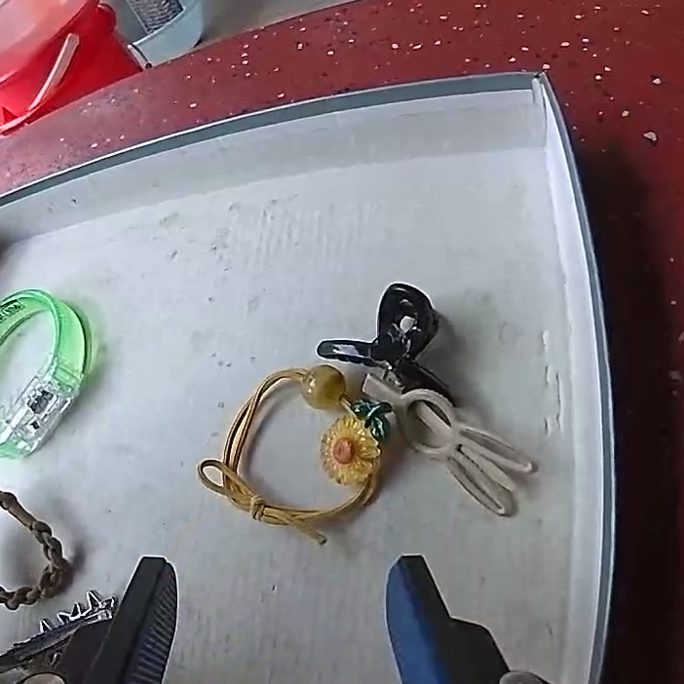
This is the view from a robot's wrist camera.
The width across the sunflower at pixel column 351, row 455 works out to 1.8 centimeters.
